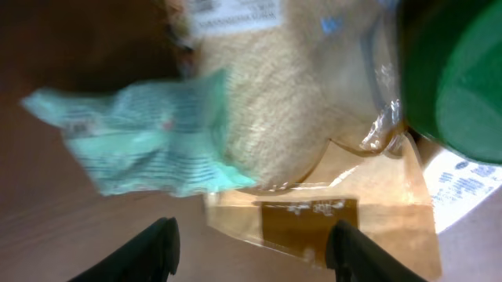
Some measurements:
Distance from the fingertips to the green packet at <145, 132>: nine centimetres.
